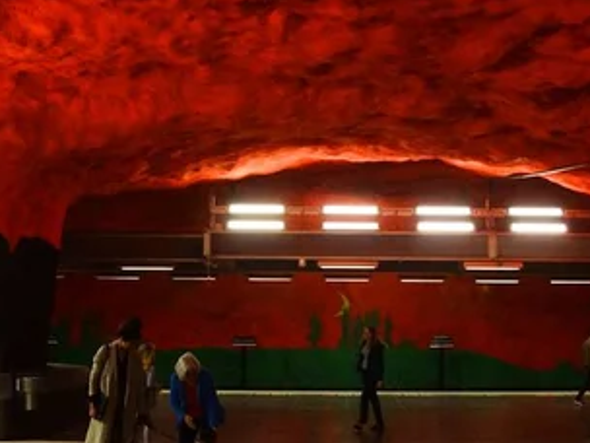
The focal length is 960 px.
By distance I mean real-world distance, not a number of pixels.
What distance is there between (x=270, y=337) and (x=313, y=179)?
592cm

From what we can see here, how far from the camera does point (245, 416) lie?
60.5 feet

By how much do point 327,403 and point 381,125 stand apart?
29.9 ft

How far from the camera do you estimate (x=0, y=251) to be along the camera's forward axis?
15449 mm

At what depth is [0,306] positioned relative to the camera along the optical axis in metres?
15.1

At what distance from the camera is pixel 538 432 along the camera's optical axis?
1565cm

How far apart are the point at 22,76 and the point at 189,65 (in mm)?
2432

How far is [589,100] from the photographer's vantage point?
1235 cm

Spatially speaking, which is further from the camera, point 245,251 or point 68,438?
point 245,251

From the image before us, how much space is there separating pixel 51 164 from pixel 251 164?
165 inches

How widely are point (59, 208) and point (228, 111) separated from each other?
15.6ft

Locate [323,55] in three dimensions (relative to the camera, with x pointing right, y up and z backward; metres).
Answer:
(0.35, 2.01, -11.70)

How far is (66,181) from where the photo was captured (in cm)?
1695

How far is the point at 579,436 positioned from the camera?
15.1 metres

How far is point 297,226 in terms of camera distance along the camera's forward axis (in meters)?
20.8

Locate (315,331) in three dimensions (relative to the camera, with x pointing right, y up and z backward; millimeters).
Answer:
(551, -2922, -25643)

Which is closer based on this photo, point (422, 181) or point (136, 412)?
point (136, 412)

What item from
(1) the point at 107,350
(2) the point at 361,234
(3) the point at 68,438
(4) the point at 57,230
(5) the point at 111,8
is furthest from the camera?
(2) the point at 361,234

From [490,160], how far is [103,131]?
20.8ft

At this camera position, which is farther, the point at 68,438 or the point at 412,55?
the point at 68,438

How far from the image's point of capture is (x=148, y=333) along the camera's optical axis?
26030 millimetres

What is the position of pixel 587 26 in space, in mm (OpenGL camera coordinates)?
(3112, 2081, -10085)

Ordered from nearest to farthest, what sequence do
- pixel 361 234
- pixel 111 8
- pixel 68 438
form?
pixel 111 8 → pixel 68 438 → pixel 361 234
